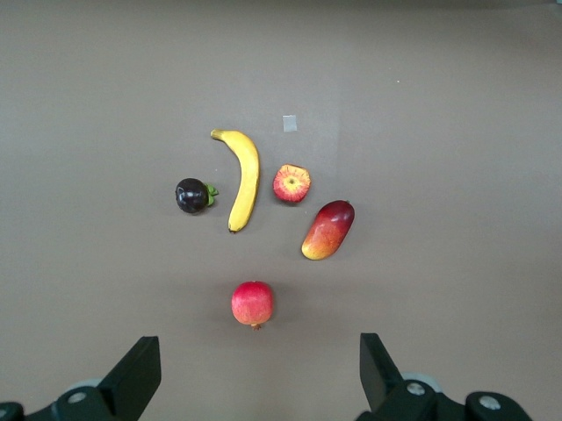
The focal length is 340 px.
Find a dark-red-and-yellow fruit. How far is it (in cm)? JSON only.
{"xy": [332, 223], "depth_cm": 59.0}
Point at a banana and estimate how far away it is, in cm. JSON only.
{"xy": [237, 140], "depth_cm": 60.8}
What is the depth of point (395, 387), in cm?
11.1
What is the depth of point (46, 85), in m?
0.626
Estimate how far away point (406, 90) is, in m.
0.630
